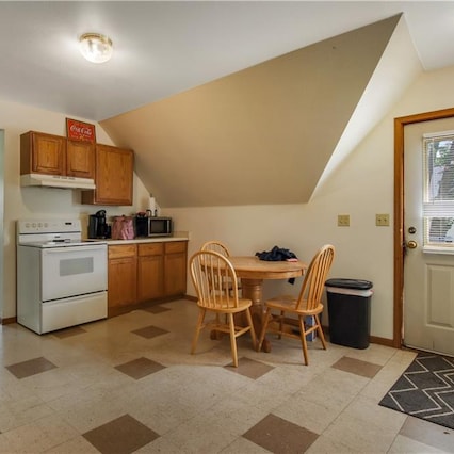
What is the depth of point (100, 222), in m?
4.342
